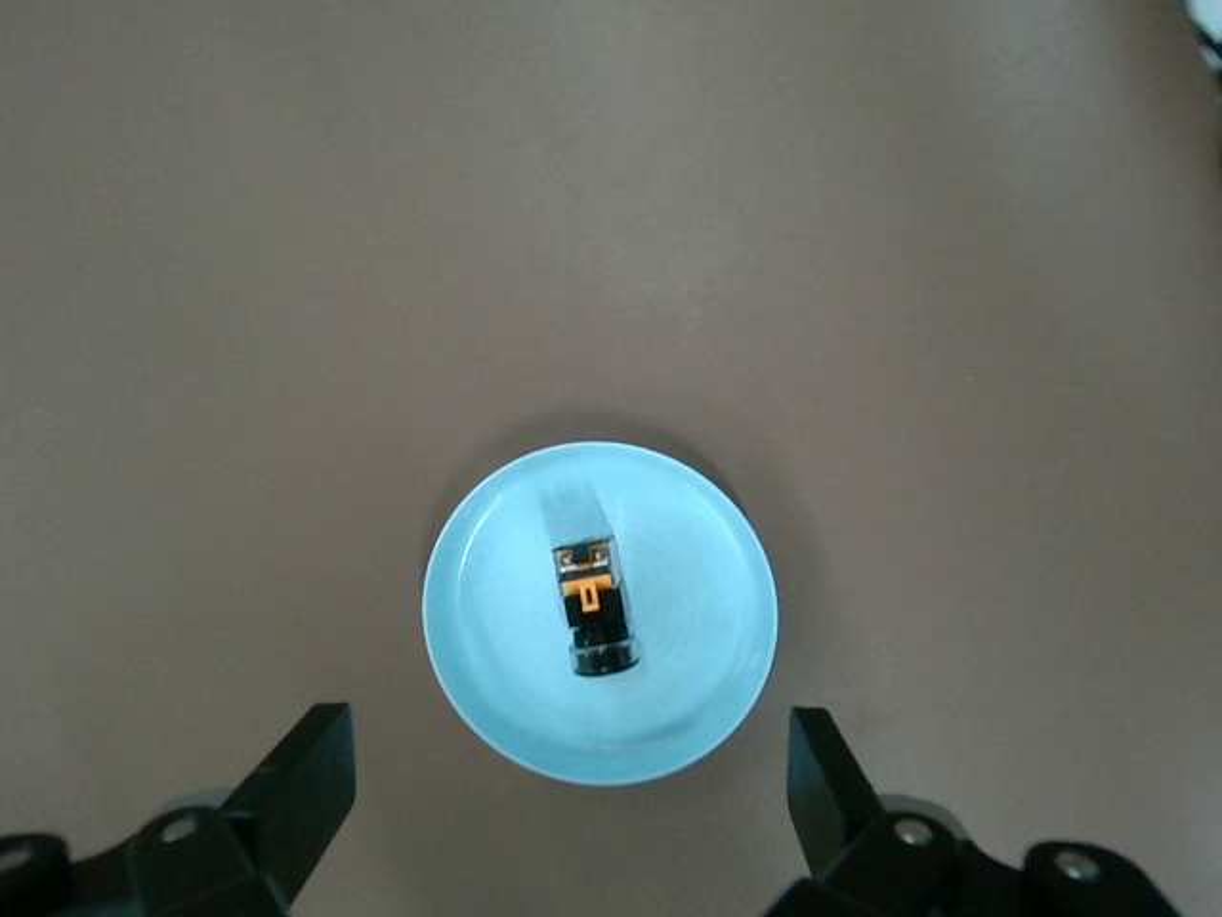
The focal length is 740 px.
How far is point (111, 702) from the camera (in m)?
0.432
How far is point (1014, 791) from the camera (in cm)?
40.3
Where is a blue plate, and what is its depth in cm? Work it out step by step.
Pixel: (638, 725)
Edges: (424, 614), (776, 614)
Apparent span = 776 - 424 = 352 px
Physical span ≈ 18.6 cm
Distance from the camera = focal length × physical span / apparent span = 740 × 18.6 / 352 = 39.1 cm
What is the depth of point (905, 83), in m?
0.365
